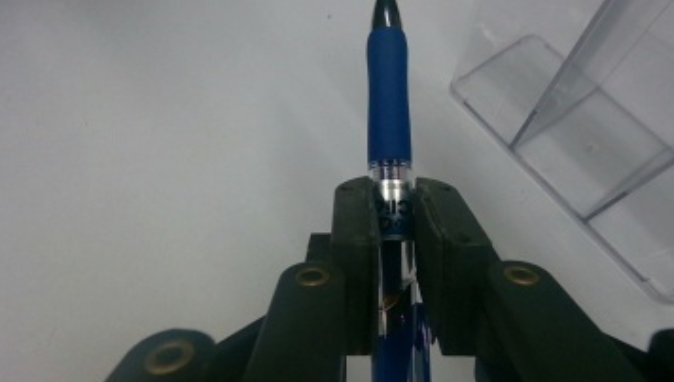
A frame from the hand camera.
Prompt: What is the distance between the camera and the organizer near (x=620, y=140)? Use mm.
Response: 174 mm

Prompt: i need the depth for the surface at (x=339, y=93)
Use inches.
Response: 8 in

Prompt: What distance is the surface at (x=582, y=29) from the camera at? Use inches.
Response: 8 in

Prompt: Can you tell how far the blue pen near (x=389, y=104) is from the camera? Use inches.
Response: 4 in

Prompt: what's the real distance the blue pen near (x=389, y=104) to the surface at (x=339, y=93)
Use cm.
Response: 11 cm

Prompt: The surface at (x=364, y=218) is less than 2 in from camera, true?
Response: no

